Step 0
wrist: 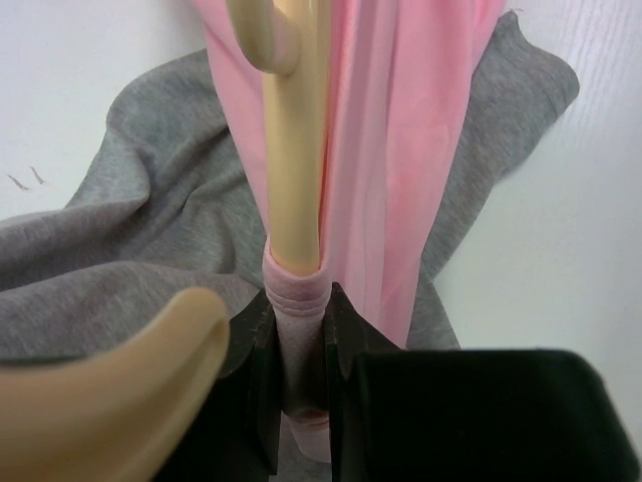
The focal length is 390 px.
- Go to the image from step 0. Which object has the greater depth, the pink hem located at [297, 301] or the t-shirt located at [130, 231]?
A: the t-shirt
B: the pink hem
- A: the t-shirt
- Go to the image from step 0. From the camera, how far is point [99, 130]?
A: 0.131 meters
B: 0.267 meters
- B: 0.267 meters
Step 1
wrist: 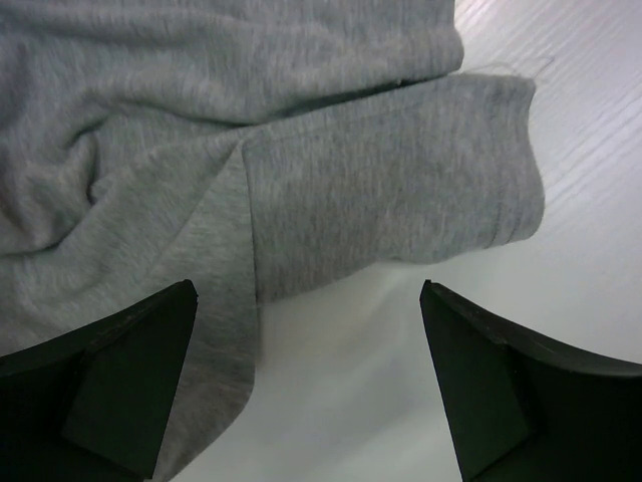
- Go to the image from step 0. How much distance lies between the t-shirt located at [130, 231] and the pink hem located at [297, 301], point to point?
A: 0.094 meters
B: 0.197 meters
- B: 0.197 meters
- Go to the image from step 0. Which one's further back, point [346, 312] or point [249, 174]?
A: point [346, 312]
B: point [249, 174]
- B: point [249, 174]
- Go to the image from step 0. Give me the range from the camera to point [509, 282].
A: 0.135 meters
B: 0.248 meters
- B: 0.248 meters
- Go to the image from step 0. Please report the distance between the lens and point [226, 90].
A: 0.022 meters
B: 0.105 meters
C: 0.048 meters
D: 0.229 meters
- D: 0.229 meters
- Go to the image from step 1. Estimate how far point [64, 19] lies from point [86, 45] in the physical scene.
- 0.011 meters
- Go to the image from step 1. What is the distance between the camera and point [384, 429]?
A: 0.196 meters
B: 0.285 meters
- A: 0.196 meters
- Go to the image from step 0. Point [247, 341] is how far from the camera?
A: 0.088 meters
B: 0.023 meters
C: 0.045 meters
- A: 0.088 meters
